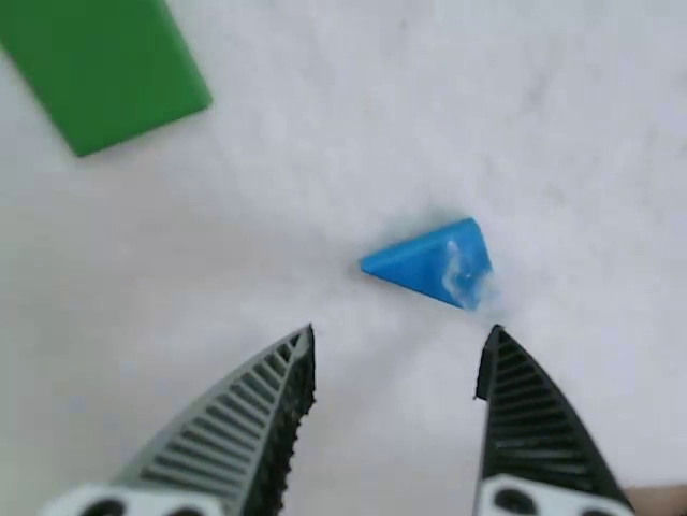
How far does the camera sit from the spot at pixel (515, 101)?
12.3 centimeters
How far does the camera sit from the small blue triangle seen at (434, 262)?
13.5 centimeters
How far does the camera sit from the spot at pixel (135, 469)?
8.0 centimeters
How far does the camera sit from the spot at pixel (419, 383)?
16.2 centimeters
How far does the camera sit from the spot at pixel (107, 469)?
17.7 centimeters
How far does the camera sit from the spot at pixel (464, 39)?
11.6 centimeters
